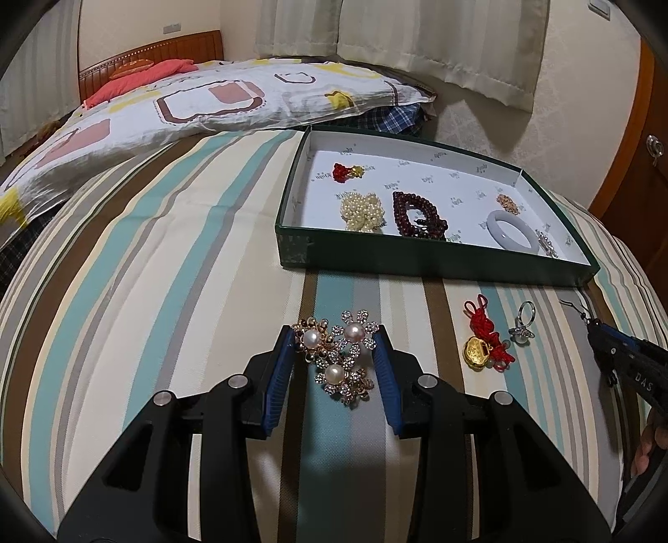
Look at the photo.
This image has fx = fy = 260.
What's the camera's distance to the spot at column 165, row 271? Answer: 6.3 inches
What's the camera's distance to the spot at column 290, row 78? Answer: 23.7 inches
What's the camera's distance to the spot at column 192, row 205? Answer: 8.4 inches
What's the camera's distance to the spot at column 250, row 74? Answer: 23.4 inches
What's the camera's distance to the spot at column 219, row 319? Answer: 5.6 inches
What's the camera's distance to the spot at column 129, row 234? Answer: 7.2 inches
